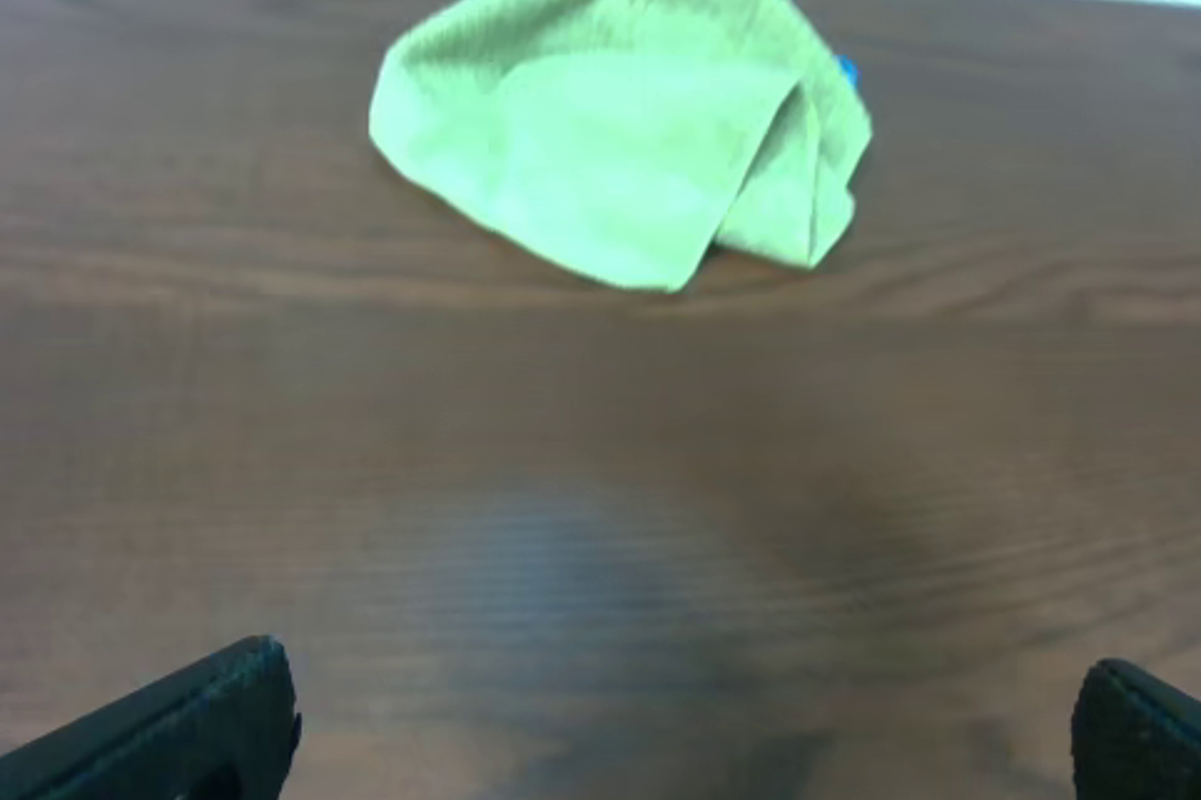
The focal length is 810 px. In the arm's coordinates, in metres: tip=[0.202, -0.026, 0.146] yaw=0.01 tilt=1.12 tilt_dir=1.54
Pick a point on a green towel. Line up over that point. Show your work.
Green towel: pixel (619, 110)
Going straight down, the gripper lands: below the image
Offset right in the image ≈ -0.022 m
Offset up in the image ≈ 0.309 m
Image right, in the arm's axes = (cos(yaw), sin(yaw)) = (cos(0.01), sin(0.01)) = (1.000, 0.010)
Image up, in the arm's axes = (-sin(yaw), cos(yaw)) = (-0.010, 1.000)
Move = offset right × image right + offset up × image up = -0.022 × (1.000, 0.010) + 0.309 × (-0.010, 1.000) = (-0.025, 0.309) m
New position = tip + move = (0.202, -0.026) + (-0.025, 0.309) = (0.177, 0.283) m
Distance to move = √((-0.025)² + 0.309²) = 0.310 m
Lined up to begin with (within 0.02 m)? 0.310 ≥ 0.02, so no
